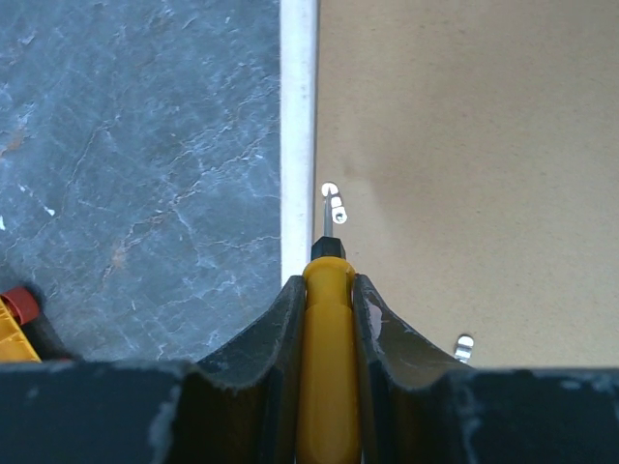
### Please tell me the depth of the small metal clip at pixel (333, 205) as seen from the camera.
The small metal clip at pixel (333, 205) sits about 9.0 inches away.

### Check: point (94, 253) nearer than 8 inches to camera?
No.

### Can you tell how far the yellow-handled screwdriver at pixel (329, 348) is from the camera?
About 3.4 inches.

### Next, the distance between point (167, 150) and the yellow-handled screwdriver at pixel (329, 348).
Looks like 8.1 inches.

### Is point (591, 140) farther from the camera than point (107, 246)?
No.

